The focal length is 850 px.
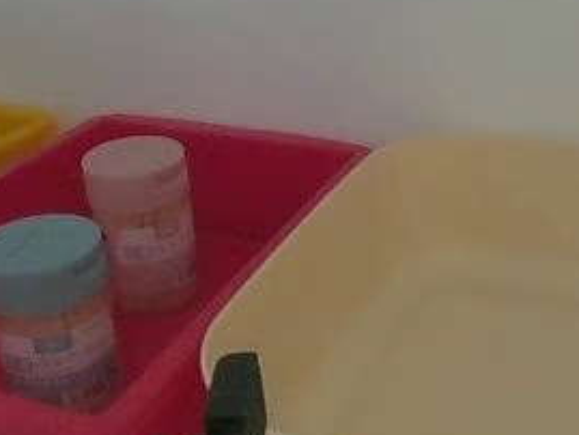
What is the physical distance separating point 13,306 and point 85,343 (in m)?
0.032

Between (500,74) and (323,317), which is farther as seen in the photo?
(500,74)

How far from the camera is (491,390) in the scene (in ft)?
1.243

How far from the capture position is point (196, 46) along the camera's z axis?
49.3 cm

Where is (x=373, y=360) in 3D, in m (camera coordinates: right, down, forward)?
(0.041, 0.068, 0.404)

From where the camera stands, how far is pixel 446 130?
45.6 centimetres

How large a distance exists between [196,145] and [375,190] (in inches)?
4.71

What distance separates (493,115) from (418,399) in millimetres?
159

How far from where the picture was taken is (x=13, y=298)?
337 mm

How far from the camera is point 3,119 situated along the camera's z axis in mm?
534

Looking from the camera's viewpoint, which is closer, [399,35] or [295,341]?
[295,341]

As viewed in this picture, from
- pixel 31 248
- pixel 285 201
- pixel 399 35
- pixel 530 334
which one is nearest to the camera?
pixel 31 248

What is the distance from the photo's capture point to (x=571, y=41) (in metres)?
0.408

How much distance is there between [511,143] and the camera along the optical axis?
1.427 feet

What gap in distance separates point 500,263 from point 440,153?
71 mm

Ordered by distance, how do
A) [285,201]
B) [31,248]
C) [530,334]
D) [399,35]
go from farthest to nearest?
[285,201] → [399,35] → [530,334] → [31,248]

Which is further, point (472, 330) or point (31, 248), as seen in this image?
point (472, 330)

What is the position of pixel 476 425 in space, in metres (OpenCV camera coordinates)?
(0.081, 0.090, 0.361)

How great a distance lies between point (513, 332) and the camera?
414mm

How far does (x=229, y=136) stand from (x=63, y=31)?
0.416ft

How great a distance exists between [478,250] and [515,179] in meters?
0.048

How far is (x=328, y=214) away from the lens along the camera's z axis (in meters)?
0.385

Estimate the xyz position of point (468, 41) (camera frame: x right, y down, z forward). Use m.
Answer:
(0.093, -0.091, 0.429)
